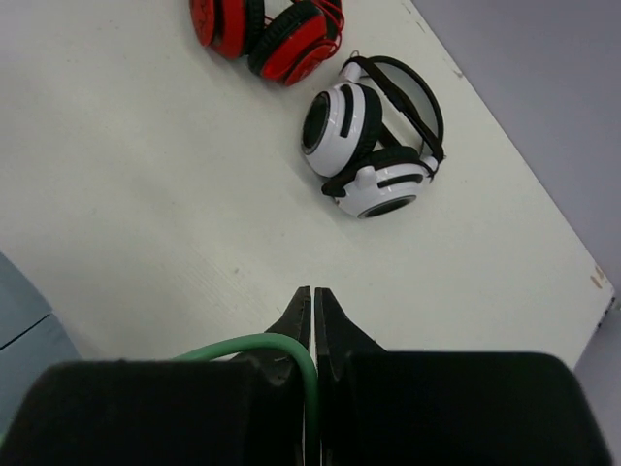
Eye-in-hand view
Tell me if point (x=462, y=39) is nearer to the camera than 0.3 meters. Answer yes or no. No
depth of point (x=583, y=303)
[meters] 0.593 meters
Quick one: depth of point (x=427, y=102)? [meters] 0.478 meters
How far away does point (x=499, y=277) sit from the point where this was shot? [meters] 0.530 meters
how far point (x=313, y=195) from point (x=483, y=239)
[meters] 0.257 meters
How far is point (x=427, y=102) to point (x=499, y=277)? [meters] 0.259 meters
hey which is further back, point (x=483, y=239) or point (x=154, y=350) Point (x=483, y=239)
Point (x=313, y=195) is how far from the camera? [meters] 0.434 meters
